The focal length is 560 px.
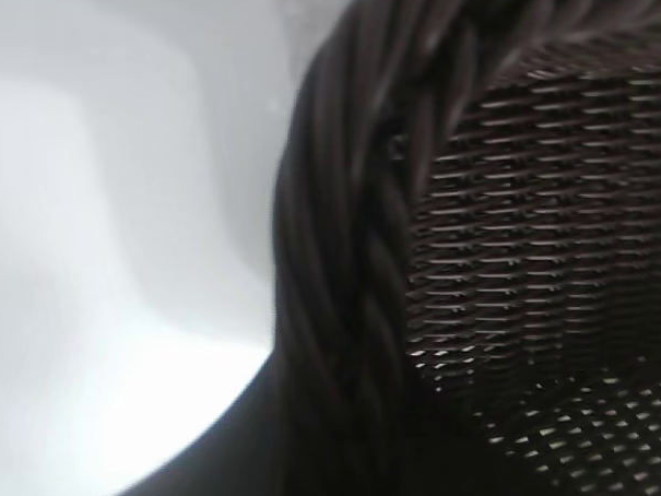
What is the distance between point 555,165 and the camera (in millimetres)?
229

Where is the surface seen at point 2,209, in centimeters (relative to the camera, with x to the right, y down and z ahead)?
(-10.8, -1.3, 18.9)

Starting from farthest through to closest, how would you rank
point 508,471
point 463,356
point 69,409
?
point 463,356, point 69,409, point 508,471

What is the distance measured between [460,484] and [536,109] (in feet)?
0.619

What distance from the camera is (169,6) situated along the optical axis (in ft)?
0.600

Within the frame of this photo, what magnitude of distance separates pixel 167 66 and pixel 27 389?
0.127 meters

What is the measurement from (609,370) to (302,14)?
20.2 centimetres

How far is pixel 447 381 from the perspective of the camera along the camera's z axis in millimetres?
251

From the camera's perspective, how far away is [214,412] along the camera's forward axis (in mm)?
236

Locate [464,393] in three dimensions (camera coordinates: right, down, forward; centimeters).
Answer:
(6.0, 6.5, 25.2)

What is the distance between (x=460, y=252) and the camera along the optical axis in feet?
0.762

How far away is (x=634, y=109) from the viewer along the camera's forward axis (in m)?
0.228

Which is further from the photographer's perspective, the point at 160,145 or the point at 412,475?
the point at 160,145

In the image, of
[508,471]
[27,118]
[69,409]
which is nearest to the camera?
[508,471]

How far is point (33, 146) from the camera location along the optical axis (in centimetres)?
18.5

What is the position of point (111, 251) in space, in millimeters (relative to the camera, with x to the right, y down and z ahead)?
(-78, 1, 203)

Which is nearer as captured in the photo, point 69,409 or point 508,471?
point 508,471

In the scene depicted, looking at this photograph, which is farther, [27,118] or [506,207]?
[506,207]

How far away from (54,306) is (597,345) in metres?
0.227

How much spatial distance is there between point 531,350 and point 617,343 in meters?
0.042

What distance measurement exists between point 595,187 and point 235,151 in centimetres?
15.0

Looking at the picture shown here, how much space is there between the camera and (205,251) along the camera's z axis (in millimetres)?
213

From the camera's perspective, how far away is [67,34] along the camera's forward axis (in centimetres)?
17.8
